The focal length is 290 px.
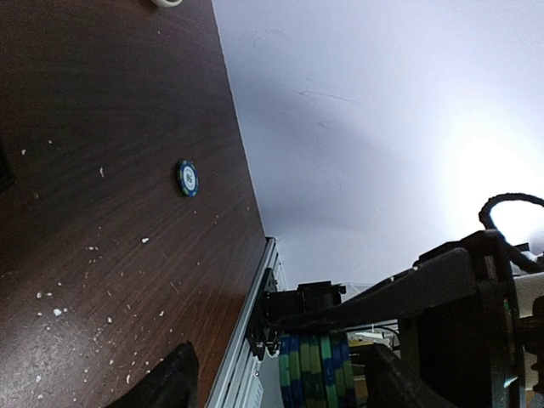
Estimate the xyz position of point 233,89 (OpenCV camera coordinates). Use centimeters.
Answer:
(-9.8, -26.2, 56.9)

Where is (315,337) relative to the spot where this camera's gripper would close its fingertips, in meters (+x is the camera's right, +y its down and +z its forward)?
(0.012, -0.008, 0.002)

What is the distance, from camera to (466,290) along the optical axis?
0.295ft

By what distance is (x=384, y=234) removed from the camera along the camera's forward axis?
2.096 ft

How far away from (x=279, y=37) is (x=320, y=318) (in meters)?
0.587

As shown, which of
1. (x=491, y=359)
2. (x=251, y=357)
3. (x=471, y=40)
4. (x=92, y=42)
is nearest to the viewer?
(x=491, y=359)

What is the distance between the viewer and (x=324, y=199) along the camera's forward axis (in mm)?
628

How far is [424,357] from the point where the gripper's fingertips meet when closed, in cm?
7.6

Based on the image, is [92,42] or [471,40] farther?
[471,40]

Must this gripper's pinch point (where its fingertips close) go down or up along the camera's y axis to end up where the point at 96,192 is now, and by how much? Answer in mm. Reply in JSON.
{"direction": "up", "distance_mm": 67}

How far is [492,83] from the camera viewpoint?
482 mm

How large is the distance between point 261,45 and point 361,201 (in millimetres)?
405

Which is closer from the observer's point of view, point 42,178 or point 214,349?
point 42,178

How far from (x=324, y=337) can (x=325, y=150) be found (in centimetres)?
53.3

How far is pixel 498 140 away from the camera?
0.525 m

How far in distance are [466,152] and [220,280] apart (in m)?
0.583

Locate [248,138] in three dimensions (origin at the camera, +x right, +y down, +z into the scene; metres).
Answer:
(-0.066, -0.157, 0.598)

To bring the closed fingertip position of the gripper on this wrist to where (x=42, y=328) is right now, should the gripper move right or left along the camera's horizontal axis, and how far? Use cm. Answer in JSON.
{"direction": "left", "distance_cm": 12.7}

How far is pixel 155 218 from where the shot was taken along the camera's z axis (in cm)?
23.8

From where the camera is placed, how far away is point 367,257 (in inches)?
26.13

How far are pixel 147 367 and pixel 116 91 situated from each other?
22.3 cm

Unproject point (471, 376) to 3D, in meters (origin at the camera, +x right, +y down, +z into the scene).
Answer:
(0.078, 0.067, 0.085)

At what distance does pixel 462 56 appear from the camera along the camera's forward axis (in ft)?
1.561

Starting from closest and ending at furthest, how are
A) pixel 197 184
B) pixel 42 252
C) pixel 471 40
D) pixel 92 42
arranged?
pixel 42 252
pixel 92 42
pixel 197 184
pixel 471 40

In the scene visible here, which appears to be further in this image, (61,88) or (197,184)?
(197,184)

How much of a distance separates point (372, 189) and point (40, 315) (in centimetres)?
61.0

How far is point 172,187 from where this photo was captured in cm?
27.6
